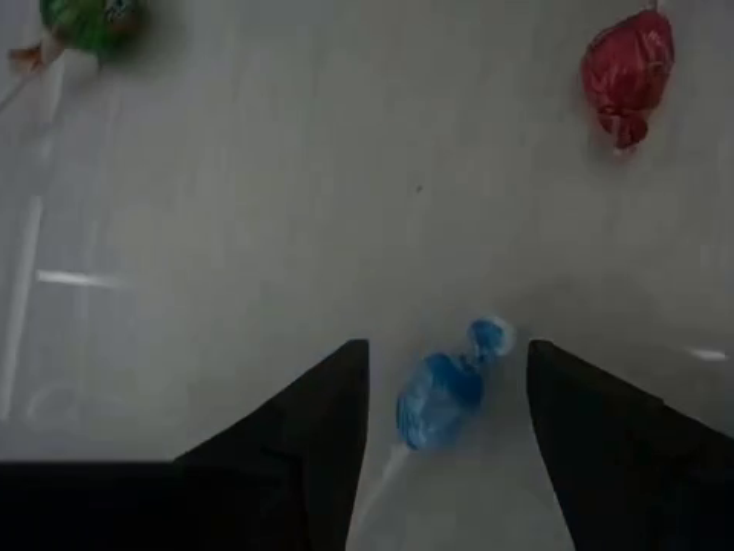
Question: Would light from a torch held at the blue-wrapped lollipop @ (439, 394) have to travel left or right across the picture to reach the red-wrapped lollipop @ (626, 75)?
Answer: right

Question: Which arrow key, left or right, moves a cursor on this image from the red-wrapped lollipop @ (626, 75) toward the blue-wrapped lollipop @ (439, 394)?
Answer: left

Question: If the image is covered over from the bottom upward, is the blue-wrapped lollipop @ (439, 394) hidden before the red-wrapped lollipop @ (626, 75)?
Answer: yes

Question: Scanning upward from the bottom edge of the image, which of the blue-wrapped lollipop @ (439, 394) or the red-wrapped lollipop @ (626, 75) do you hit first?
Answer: the blue-wrapped lollipop

